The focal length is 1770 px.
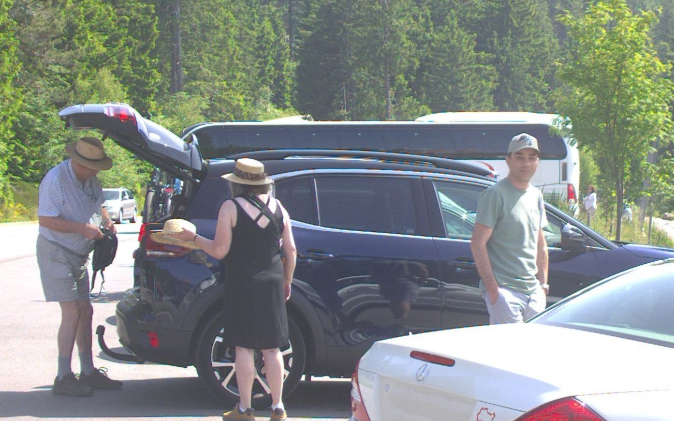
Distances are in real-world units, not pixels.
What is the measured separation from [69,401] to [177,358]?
0.94 meters

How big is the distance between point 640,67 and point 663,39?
27.5 inches

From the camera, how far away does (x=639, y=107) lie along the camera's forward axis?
87.4 feet

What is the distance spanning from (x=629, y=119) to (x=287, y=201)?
17.1 m

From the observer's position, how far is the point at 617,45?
88.7ft

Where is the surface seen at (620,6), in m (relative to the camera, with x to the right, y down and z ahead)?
(4.37, -3.12, 27.22)

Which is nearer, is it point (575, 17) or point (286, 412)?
point (286, 412)

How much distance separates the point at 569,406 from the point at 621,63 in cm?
2202

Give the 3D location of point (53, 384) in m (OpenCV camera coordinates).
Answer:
(-2.03, 1.24, 12.74)

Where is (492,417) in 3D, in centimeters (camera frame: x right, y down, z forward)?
(49, 66, 564)

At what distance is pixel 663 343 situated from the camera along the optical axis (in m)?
5.48

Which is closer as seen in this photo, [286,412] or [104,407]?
[286,412]

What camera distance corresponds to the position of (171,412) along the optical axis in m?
11.3

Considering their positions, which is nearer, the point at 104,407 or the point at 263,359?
the point at 263,359

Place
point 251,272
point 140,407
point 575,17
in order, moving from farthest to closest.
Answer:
1. point 575,17
2. point 140,407
3. point 251,272

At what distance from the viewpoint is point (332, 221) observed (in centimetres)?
1148

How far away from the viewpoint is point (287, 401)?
10.7 meters

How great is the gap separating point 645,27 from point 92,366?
52.2 ft

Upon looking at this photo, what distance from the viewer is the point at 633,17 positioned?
2685 centimetres

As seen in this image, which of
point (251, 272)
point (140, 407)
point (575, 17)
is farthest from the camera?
point (575, 17)

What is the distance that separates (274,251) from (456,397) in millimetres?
4855

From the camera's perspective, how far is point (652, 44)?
26.8 metres

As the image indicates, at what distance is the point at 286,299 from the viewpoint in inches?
416
